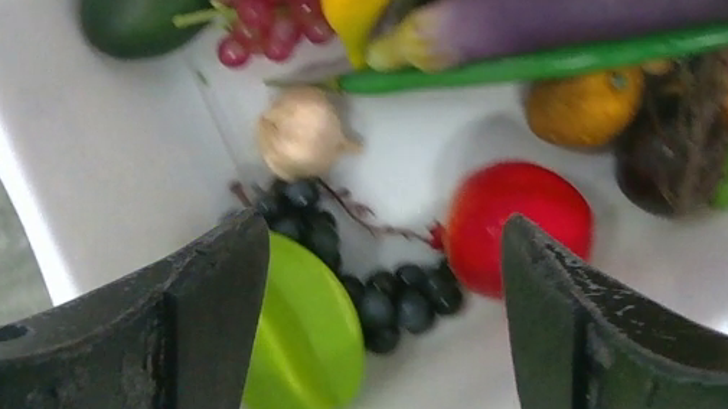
What is the length of the yellow fruit @ x=581, y=108 at its widest or tallest, whichever is longer, in mm? Roughly is fine.
56 millimetres

In the real world, how wide is the yellow fruit @ x=581, y=108, in mm? Roughly is fine.
35 millimetres

